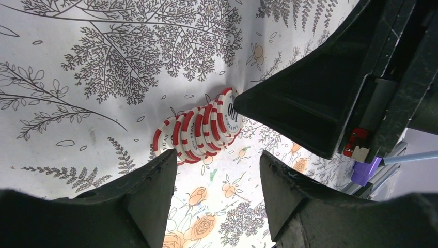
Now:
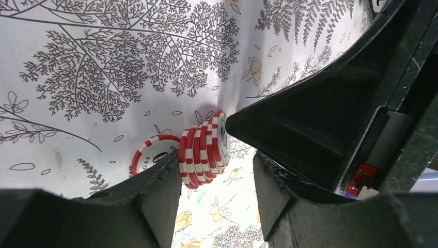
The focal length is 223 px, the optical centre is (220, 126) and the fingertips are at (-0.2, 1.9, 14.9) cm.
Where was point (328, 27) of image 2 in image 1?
[326, 11]
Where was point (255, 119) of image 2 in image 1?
[260, 96]
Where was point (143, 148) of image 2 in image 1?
[162, 127]
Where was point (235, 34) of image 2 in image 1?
[238, 22]
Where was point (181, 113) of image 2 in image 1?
[192, 96]
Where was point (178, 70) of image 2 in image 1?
[189, 57]
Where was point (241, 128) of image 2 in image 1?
[248, 106]
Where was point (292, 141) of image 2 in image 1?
[292, 115]
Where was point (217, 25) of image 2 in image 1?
[221, 15]
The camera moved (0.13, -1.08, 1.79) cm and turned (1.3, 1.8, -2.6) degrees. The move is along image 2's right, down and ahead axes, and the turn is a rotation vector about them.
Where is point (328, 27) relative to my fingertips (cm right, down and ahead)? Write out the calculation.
Match in image 1: (326, 11)
Lens distortion: small
Without the rotation = (326, 11) rotated by (-1.3, -1.8, 2.6) degrees = (321, 24)
Disparity in x = 321 − 328 = -7 px, too small to triangulate
Depth ≈ 21.5 cm
Right of the camera ≈ 10.6 cm
Down from the camera ≈ -9.7 cm
From the fingertips = (right, down, depth) − fingertips = (10.6, -9.7, 21.5) − (-0.2, 1.9, 14.9) = (10.8, -11.6, 6.6) cm
Between the fingers? no
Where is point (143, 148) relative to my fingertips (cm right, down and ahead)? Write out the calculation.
Match in image 1: (162, 127)
Lens distortion: small
Without the rotation = (162, 127) rotated by (-1.3, -1.8, 2.6) degrees = (154, 129)
Disparity in y = 129 − 148 = -19 px
Pixels from centre = 129 − 126 = 3 px
Depth = (focal length × move down − pixels from centre × move ahead) ÷ disparity = (223 × (-1.08) − 3 × 1.79) ÷ (-19) = (-240.84 − 5.37) ÷ (-19) = -246.21 ÷ (-19) = 13.0 cm
Right of the camera = (x − centre x) × depth ÷ focal length = (143 − 220) × 13.0 ÷ 223 = -4.5 cm
Down from the camera = (y − centre y) × depth ÷ focal length = (148 − 126) × 13.0 ÷ 223 = 1.3 cm
From the fingertips = (right, down, depth) − fingertips = (-4.5, 1.3, 13.0) − (-0.2, 1.9, 14.9) = (-4.3, -0.6, -1.9) cm
Between the fingers? no
